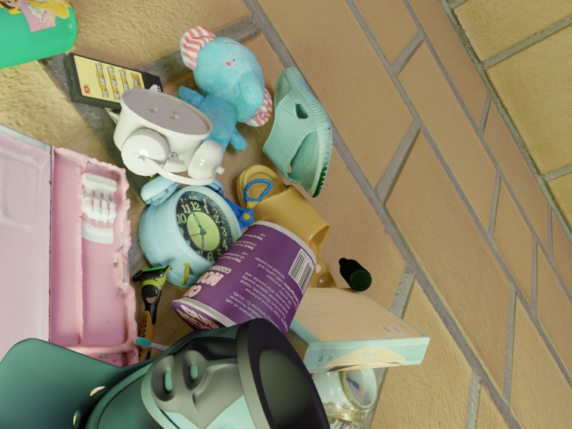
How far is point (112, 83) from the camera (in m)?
0.654
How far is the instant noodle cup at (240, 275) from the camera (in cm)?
57.4
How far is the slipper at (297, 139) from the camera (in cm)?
83.3
